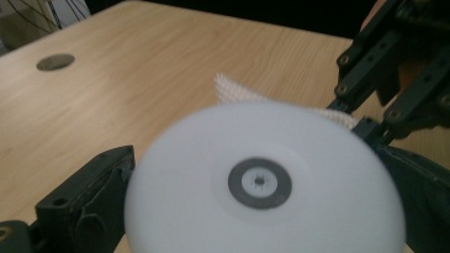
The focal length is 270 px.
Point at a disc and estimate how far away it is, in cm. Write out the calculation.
Position in the image: (263, 207)
Opposite edges: (127, 196), (397, 196)
Size in the image = 397 − 127 = 270 px
Actual size ≈ 7.3 cm
Distance = focal length × actual size / size in the image = 270 × 7.3 / 270 = 7.3 cm
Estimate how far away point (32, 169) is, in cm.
24.0
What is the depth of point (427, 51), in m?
0.15
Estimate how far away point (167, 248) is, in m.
0.06
